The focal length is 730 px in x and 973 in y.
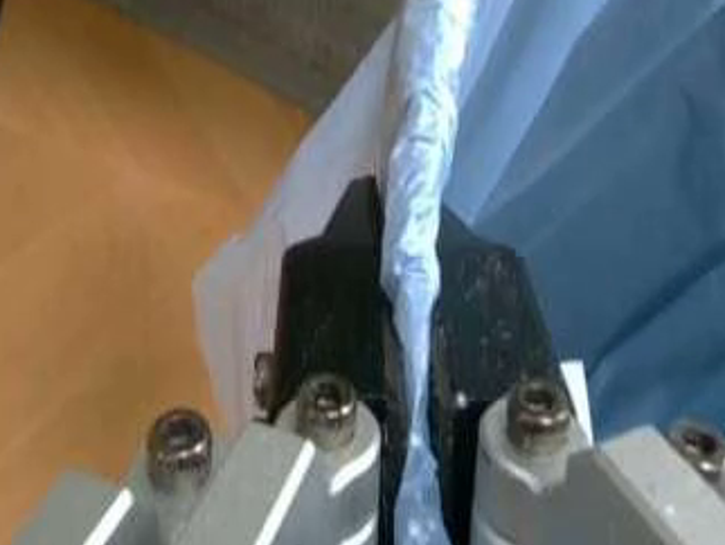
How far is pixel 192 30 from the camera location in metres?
1.101

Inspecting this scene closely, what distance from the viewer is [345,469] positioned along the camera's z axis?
0.296 ft

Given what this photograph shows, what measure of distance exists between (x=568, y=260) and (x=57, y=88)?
87.7cm

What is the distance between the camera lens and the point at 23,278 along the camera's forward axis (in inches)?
33.19

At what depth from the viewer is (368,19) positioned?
125.1cm

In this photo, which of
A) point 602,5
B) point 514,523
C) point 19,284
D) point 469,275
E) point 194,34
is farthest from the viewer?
point 194,34

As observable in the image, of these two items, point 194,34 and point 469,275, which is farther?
point 194,34

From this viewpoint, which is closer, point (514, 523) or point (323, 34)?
point (514, 523)

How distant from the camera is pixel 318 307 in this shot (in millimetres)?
107

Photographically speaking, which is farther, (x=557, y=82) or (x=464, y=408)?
(x=557, y=82)

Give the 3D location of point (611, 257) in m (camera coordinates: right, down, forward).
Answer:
(0.078, -0.004, 0.232)

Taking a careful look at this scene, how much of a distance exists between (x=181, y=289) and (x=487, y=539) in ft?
2.991

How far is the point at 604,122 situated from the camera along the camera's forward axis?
204mm

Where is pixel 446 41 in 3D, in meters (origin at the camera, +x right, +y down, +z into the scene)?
(0.013, -0.027, 0.113)

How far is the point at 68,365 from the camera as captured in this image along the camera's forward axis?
33.13 inches

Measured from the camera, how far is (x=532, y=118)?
0.186 metres

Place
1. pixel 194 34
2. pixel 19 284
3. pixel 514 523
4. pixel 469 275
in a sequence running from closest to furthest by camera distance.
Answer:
pixel 514 523 < pixel 469 275 < pixel 19 284 < pixel 194 34

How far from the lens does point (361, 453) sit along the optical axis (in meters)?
0.090

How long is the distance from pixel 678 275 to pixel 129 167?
86.2cm

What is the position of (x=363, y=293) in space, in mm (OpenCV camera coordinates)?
(0, 2, 108)

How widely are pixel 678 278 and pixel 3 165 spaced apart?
2.760 feet

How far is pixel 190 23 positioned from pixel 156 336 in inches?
15.21
